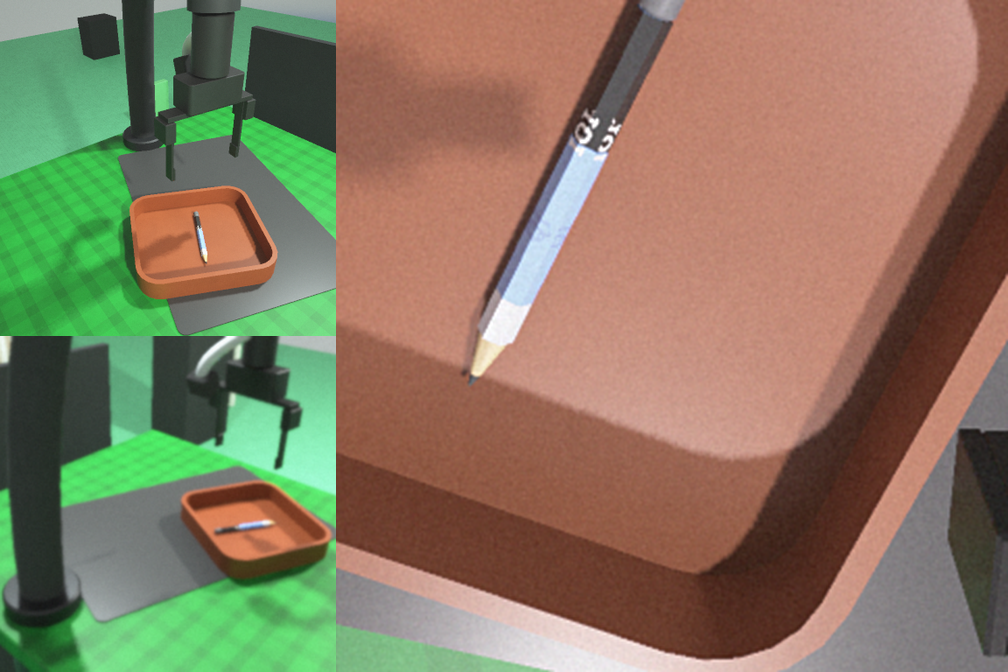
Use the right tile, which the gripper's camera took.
fingertip plane to the pencil: 4.4 inches
